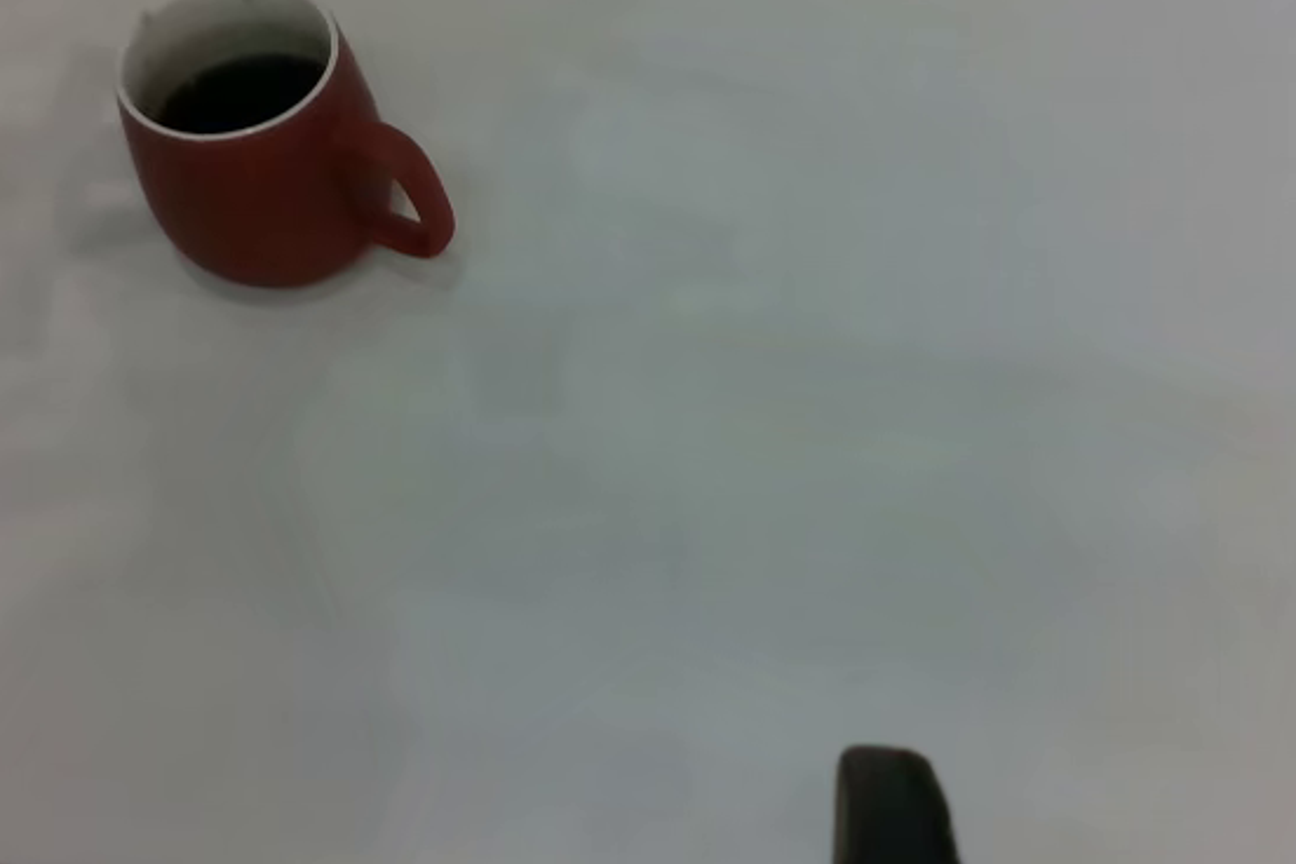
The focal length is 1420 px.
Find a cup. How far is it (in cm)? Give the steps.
Position in the image: (257, 172)
Endpoints: (149, 205), (369, 95)
Apparent size = sqrt((369 - 149)**2 + (205 - 95)**2) = 246 px
Real size ~ 9.4 cm
Distance = focal length * real size / apparent size = 1420 * 9.4 / 246 = 54.3 cm
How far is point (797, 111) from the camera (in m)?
0.626
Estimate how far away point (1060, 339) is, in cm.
56.9
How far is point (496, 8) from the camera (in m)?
0.655
